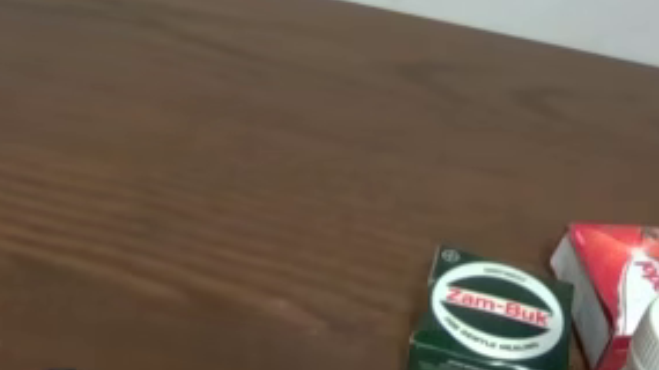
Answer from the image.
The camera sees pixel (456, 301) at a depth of 30.6 cm.
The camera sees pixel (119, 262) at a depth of 34.6 cm.
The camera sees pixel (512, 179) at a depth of 43.0 cm.
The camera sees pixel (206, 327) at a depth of 32.1 cm.
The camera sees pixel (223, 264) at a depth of 35.2 cm.
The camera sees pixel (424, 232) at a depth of 38.3 cm.
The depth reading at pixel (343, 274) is 35.3 cm.
